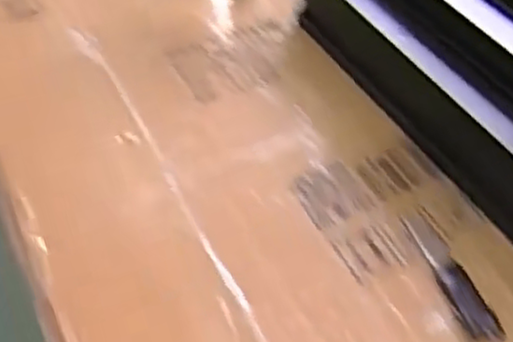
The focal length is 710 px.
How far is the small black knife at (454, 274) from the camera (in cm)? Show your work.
Edges: (408, 216), (492, 341)
Physical span parallel to the image plane ≈ 10.6 cm
Apparent span = √((492 - 408)² + (341 - 216)²) = 151 px
Depth = focal length · physical span / apparent span = 710 · 10.6 / 151 = 49.8 cm
